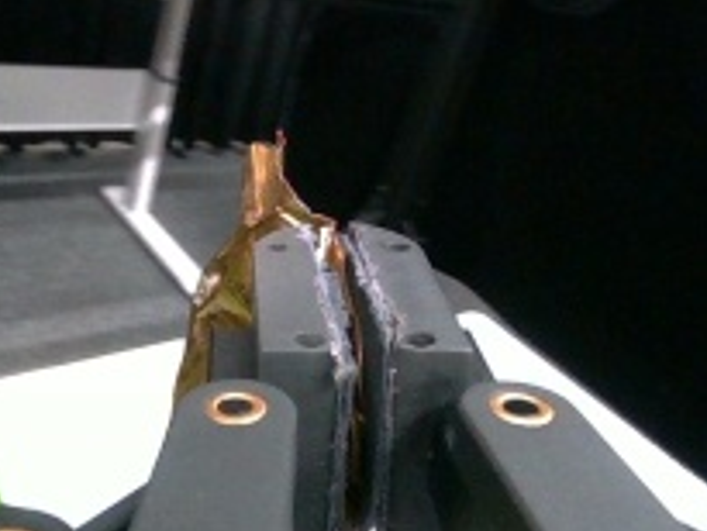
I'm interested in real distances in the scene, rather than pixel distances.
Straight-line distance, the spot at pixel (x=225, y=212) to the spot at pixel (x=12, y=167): 595 mm.
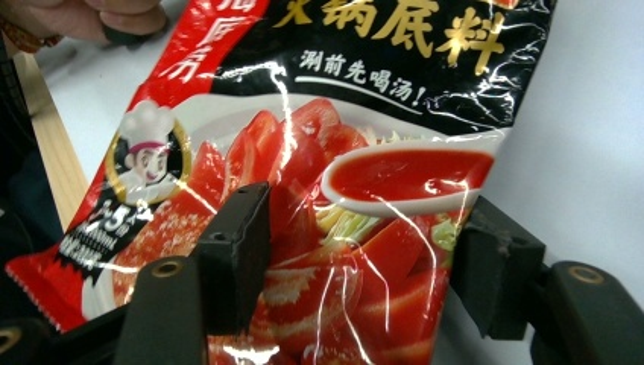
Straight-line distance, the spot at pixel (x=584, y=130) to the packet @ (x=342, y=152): 90 mm.
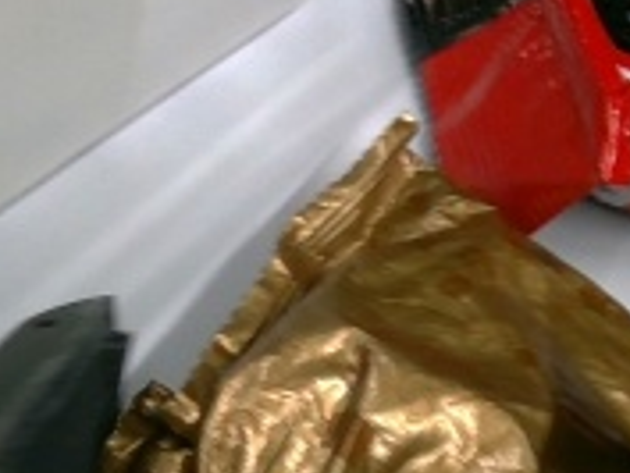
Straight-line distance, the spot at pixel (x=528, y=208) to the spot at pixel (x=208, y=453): 78 mm.
